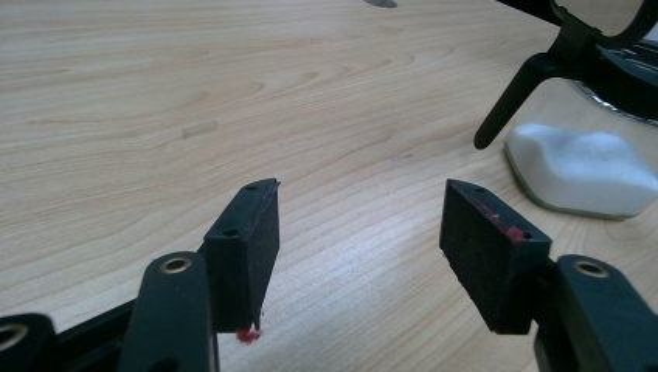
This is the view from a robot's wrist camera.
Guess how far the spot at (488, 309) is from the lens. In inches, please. I'd estimate 3.0 inches.
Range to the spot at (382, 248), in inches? About 6.3 inches.
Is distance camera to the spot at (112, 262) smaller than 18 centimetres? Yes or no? Yes.
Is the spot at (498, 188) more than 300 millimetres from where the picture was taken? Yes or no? No.
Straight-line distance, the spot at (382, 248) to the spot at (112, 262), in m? About 0.116 metres.
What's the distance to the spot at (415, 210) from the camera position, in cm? 18.3 centimetres, roughly.
